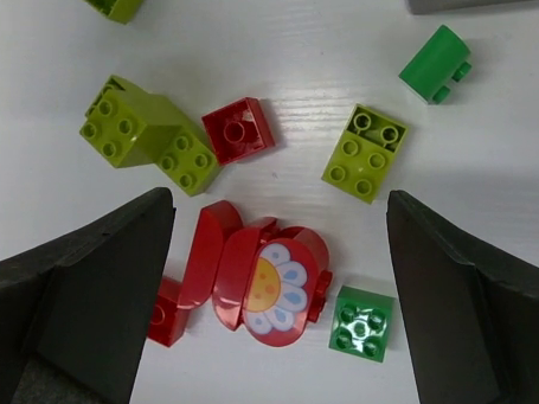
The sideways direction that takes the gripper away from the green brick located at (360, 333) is left.
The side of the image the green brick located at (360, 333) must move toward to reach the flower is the left.
